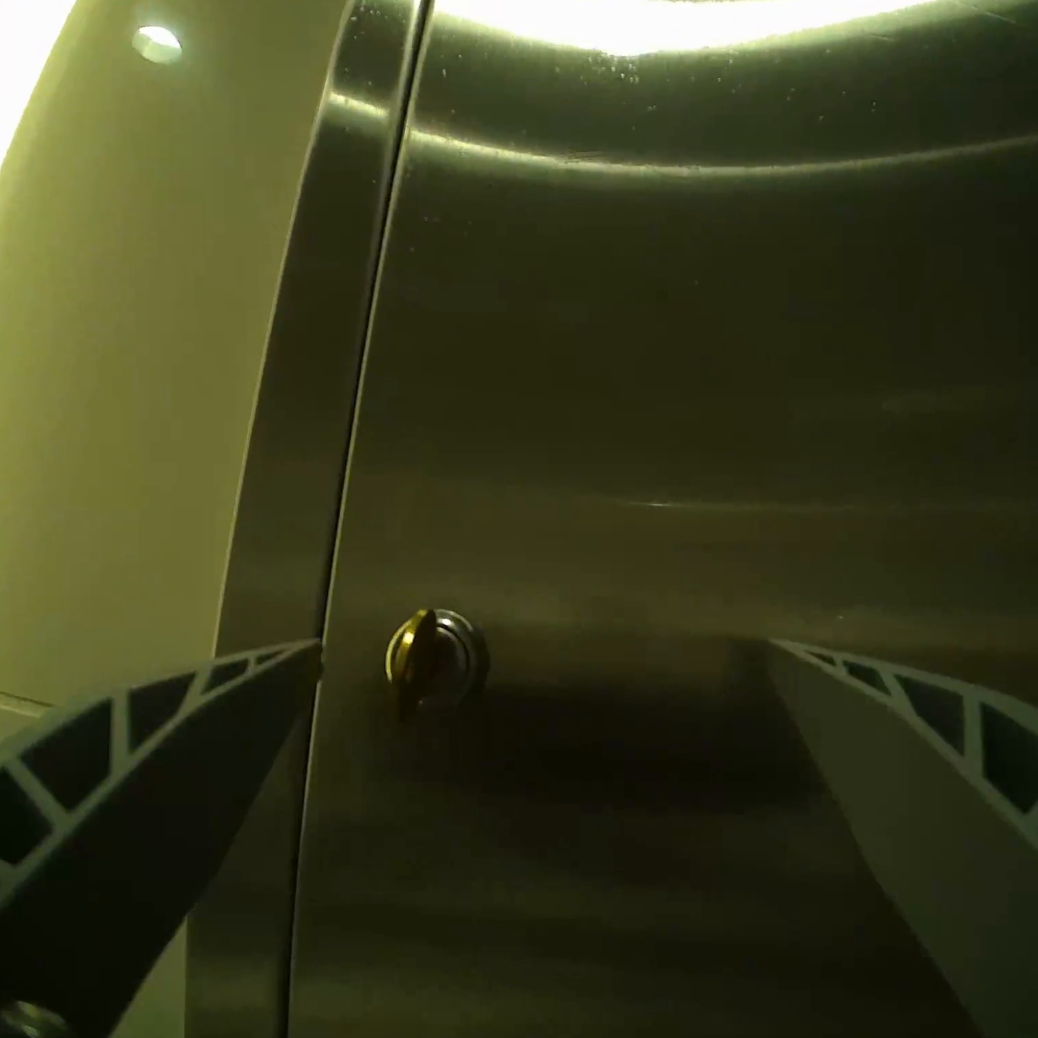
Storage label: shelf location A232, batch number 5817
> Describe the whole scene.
Two gripper fingers with open lattice sides reach toward a brushed metal panel. A small round lock with a brass-coloured piece sticking out sits near the panel's left edge, and a plain pale surface is on the far left. Bright light reflects off the top of the metal, and the whole image has a yellow-green tint.
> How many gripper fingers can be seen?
Two gripper fingers can be seen.
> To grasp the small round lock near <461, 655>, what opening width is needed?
Approx. 22 mm
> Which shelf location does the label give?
Shelf location A232
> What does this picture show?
It shows a close view of a shiny metal panel with a small round lock that has a key-like piece in it, seen between two gripper fingers.
